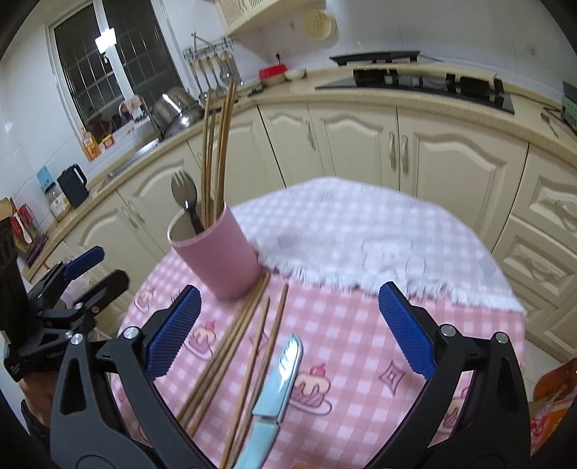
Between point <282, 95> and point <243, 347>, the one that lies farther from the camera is point <282, 95>.
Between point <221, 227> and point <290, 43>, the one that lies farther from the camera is point <290, 43>.
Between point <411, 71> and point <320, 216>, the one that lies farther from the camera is point <411, 71>.
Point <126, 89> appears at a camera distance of one hundred five centimetres.
